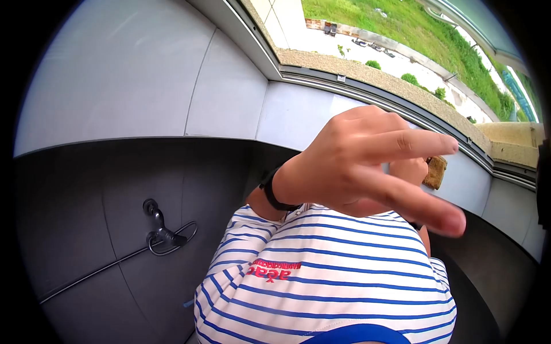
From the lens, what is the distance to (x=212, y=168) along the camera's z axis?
905 millimetres

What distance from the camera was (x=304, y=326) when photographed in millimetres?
123

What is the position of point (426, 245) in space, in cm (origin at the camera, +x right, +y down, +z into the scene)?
(34.6, 14.6, 29.3)

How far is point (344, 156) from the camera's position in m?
0.117

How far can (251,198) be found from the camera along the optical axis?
314 mm

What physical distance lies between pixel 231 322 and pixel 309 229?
0.145m

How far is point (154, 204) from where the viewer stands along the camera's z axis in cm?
52.3

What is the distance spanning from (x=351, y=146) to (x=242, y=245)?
0.192 metres

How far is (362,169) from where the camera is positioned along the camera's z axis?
0.105 m

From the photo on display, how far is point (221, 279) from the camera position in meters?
0.184

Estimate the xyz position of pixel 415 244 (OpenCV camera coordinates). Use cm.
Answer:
(19.2, 8.6, 18.7)

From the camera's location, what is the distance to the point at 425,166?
269 mm

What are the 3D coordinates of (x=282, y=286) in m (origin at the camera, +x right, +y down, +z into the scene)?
(0.001, 0.106, 0.162)

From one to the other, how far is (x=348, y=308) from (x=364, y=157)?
14.1 cm

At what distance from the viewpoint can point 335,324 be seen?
0.119 meters

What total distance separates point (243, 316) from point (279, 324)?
0.039 meters
